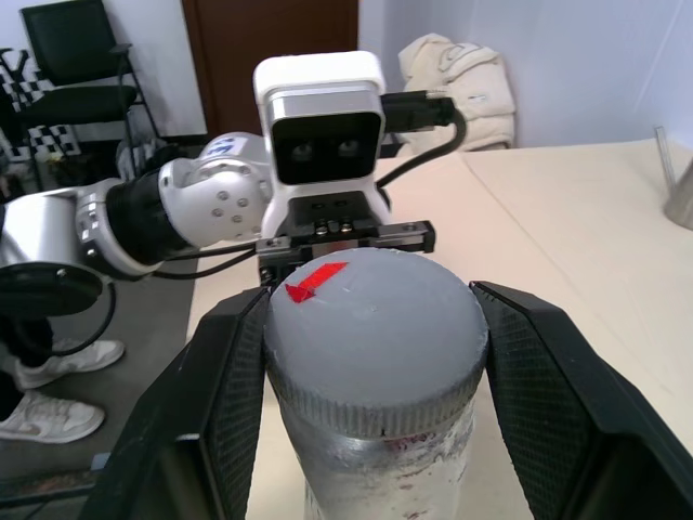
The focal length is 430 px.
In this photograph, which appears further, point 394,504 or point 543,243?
point 543,243

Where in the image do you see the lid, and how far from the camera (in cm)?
[374,315], 8.8 cm

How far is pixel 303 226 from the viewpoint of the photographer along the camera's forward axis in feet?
0.590

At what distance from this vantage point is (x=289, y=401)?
8.4 centimetres

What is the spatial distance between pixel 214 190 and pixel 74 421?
1.178m

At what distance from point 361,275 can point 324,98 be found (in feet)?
0.268

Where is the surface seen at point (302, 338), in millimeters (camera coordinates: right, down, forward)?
(-7, 16, 86)

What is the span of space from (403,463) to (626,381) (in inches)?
1.71

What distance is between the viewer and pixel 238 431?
72mm

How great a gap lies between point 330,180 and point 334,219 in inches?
0.65

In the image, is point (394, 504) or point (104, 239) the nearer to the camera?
point (394, 504)

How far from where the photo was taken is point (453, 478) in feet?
0.329

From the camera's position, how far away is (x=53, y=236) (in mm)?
258

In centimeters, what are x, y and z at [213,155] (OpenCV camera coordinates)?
(-7.5, -6.2, 26.2)

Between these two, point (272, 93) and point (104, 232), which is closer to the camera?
point (272, 93)

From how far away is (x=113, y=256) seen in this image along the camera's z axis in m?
0.268

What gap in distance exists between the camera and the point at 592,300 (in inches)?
16.59

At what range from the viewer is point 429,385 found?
0.078 m
